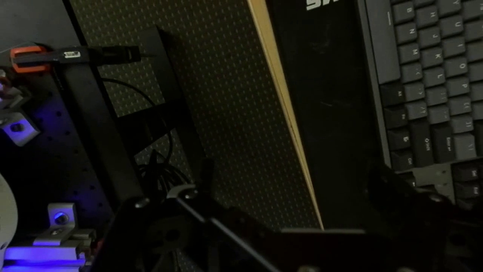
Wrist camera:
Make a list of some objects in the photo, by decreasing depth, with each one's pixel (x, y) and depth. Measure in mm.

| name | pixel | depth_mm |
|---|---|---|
| metal angle bracket | [62, 216] | 360 |
| metal angle bracket | [17, 125] | 338 |
| orange black clamp | [36, 59] | 313 |
| black keyboard | [425, 57] | 264 |

